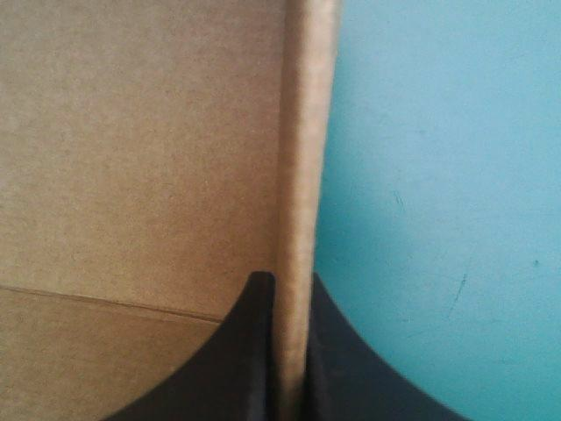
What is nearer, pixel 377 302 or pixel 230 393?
pixel 230 393

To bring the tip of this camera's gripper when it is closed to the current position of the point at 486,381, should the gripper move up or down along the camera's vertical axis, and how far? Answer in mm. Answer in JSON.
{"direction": "down", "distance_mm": 68}

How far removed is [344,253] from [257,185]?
84 millimetres

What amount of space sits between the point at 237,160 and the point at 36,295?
0.115m

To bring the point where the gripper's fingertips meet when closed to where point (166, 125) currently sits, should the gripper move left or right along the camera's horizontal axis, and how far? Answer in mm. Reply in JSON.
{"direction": "left", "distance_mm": 48}

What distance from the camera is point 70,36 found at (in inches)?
7.06

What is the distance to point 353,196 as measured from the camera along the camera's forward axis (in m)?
0.236

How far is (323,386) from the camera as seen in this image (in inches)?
2.74

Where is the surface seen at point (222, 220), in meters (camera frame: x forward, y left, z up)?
(0.180, 0.024, -0.013)

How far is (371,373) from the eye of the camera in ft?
0.241

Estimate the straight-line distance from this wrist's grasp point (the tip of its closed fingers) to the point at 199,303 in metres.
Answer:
0.075

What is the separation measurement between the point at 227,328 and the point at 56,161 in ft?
0.455

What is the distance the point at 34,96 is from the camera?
0.187 meters

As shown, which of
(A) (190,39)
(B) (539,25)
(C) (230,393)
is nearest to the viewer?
(C) (230,393)

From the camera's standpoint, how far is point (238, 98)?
17.1cm

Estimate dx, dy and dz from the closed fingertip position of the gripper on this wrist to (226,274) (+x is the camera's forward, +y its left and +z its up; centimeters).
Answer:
(6.1, 2.4, -0.3)

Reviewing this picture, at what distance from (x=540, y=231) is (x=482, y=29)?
0.355 feet

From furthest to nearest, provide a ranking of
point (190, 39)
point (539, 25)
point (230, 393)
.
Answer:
1. point (539, 25)
2. point (190, 39)
3. point (230, 393)

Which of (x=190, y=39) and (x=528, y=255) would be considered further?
(x=528, y=255)

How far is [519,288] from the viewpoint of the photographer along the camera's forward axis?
0.741 ft

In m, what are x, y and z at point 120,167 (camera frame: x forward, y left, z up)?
(0.184, 0.067, 0.010)

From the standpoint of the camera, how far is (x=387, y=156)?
0.233 meters

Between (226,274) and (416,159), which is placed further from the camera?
(416,159)

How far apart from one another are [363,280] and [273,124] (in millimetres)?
111

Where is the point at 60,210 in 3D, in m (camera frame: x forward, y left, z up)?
(0.192, 0.097, -0.009)

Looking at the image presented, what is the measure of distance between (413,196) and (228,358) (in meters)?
0.177

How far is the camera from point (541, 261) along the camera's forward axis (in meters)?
0.224
